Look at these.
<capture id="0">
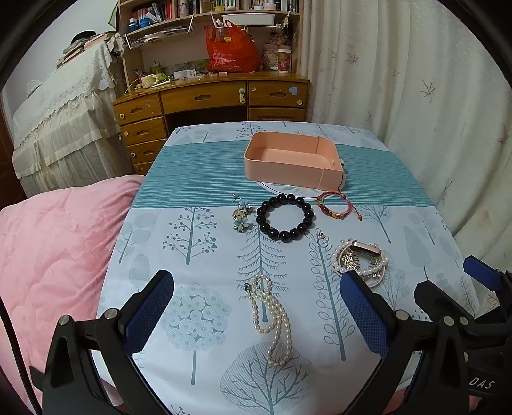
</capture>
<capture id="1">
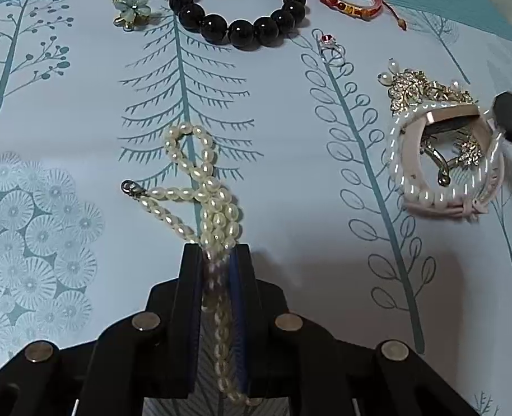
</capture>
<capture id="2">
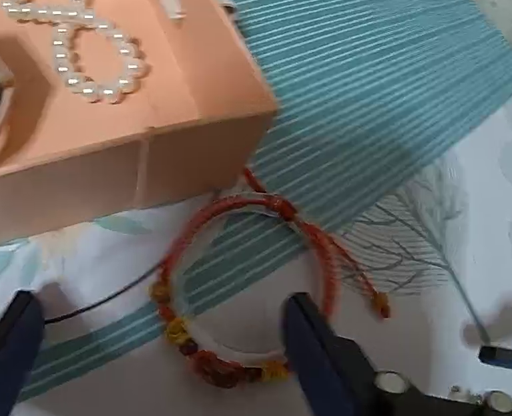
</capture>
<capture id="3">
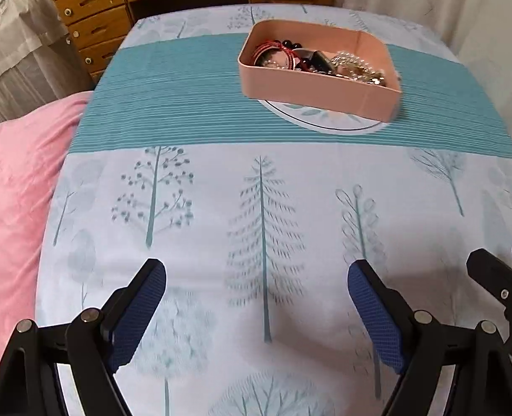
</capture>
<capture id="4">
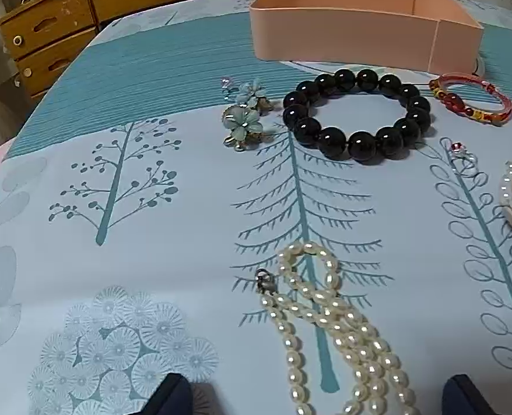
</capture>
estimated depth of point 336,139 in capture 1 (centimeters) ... 16.7
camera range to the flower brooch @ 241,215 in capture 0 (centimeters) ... 30.0
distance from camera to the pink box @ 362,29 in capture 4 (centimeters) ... 23.8
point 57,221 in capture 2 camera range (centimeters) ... 11.6
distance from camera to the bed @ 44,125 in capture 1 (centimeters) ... 13.6
